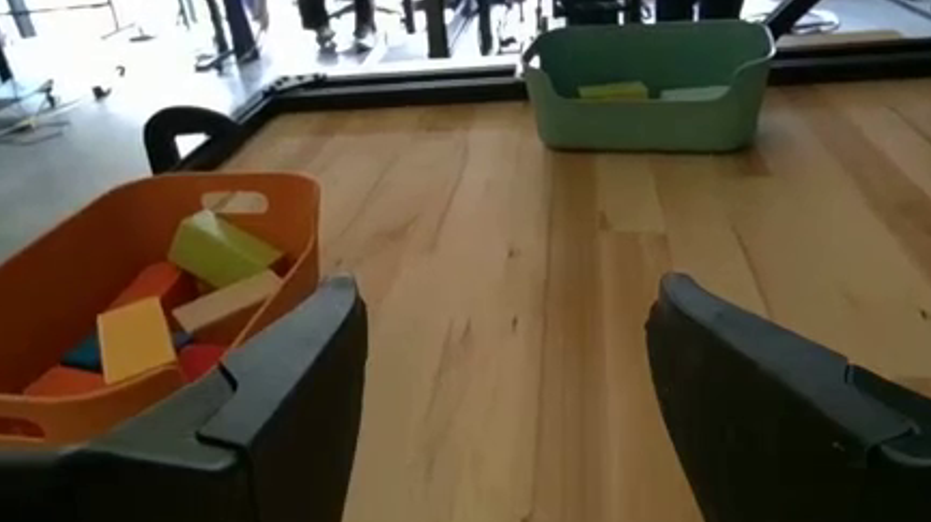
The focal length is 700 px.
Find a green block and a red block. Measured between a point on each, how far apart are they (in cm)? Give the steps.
Green block: pixel (216, 252), depth ~ 39.6 cm
Red block: pixel (160, 273), depth ~ 41.4 cm
Gap in the image plane ~ 4.2 cm
Depth gap = 41.4 - 39.6 = 1.8 cm
Distance = sqrt(gap in the image plane**2 + depth gap**2) = sqrt(4.2**2 + 1.8**2) = 4.6 cm
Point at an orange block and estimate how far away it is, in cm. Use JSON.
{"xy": [136, 349], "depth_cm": 30.1}
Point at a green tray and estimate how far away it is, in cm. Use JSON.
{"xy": [699, 63], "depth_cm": 54.4}
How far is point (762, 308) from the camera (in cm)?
33.5
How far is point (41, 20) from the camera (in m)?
3.36
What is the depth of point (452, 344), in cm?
34.2
